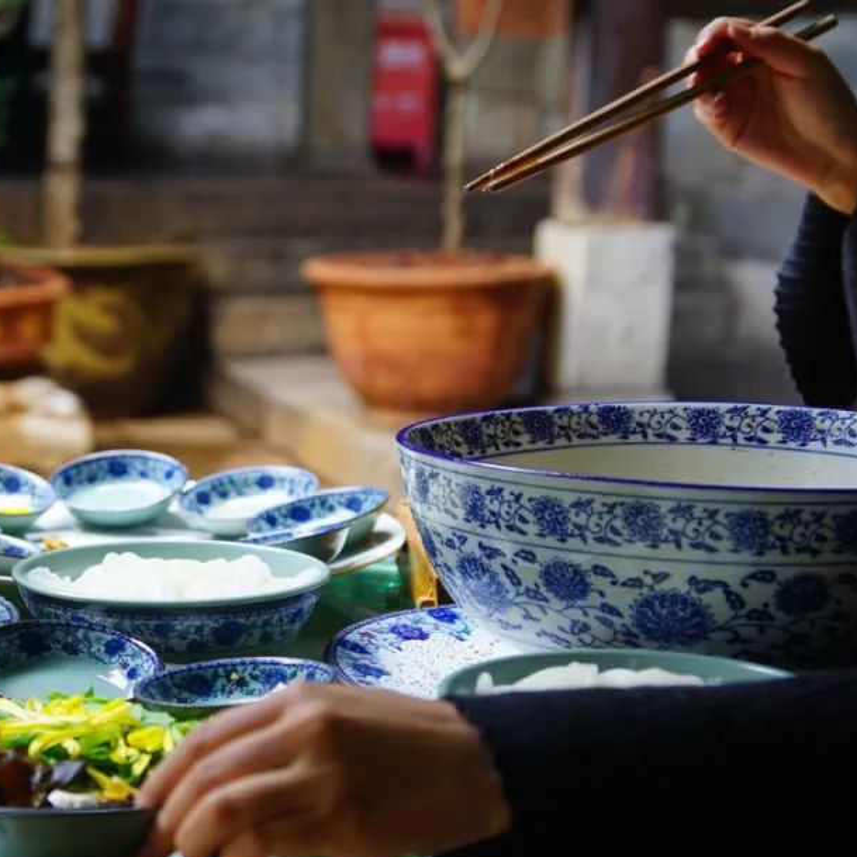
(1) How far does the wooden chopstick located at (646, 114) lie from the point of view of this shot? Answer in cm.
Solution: 133.2 cm
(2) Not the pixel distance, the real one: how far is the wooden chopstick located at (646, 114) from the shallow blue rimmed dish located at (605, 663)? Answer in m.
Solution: 0.357 m
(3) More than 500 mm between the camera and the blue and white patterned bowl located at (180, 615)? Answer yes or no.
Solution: Yes
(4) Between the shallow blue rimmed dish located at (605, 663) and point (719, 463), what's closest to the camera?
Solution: The shallow blue rimmed dish located at (605, 663)
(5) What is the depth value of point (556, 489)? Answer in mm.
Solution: 1140 mm
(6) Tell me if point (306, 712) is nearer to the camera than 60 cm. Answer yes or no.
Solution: No
